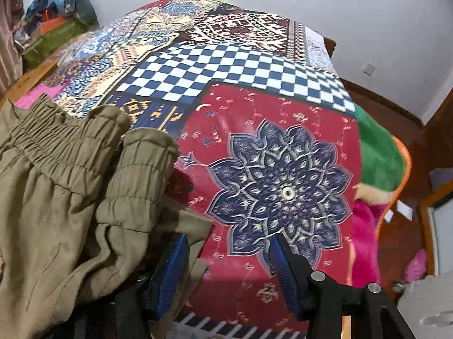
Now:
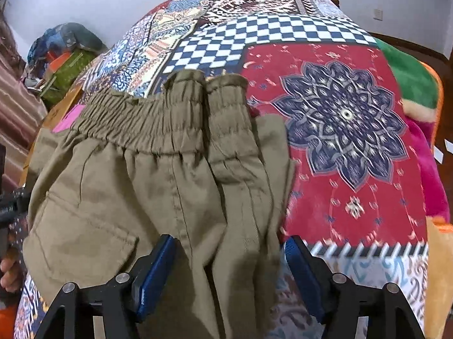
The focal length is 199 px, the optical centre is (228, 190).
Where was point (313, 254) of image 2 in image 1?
[214, 330]
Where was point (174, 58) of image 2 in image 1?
[134, 74]
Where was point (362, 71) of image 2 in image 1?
[325, 144]
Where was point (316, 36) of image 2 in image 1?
[291, 89]
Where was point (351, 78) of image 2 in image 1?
[309, 151]
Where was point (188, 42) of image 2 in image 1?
[156, 59]
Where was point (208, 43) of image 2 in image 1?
[175, 66]
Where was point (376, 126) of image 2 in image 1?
[317, 211]
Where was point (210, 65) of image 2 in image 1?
[165, 95]
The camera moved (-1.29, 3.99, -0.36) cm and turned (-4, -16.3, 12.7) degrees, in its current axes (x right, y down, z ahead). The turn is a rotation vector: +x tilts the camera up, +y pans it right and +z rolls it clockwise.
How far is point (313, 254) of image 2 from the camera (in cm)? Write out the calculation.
Match in image 1: (214, 330)
Lens distortion: too large to triangulate
Estimated depth ≈ 10.8 cm
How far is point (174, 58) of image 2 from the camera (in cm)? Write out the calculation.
Match in image 1: (134, 74)
Lens distortion: too large to triangulate
Estimated depth ≈ 19.7 cm
